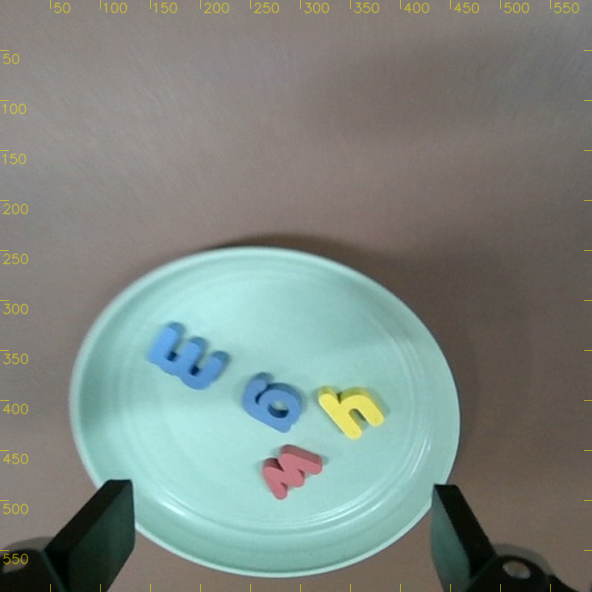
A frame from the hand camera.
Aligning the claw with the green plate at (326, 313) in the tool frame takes 0.016 m right and 0.056 m up.
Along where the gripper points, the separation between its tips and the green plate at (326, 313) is 0.101 m.
